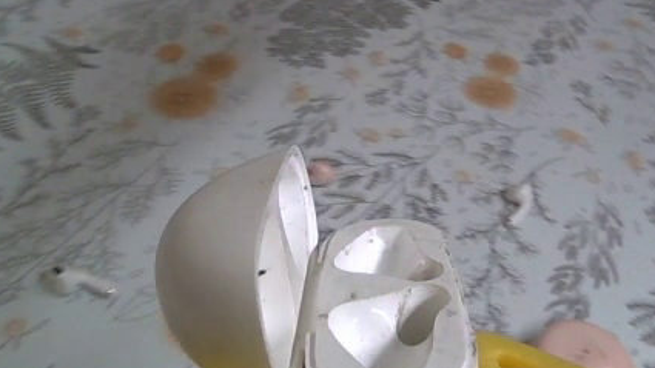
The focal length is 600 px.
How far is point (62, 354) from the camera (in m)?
0.27
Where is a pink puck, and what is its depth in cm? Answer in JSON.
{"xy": [574, 341], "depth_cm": 28.2}
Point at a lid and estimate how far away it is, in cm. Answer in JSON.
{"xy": [235, 248], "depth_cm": 6.4}
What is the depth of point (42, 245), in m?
0.31
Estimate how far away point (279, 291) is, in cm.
6.8
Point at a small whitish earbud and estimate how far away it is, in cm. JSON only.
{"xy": [60, 282], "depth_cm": 29.0}
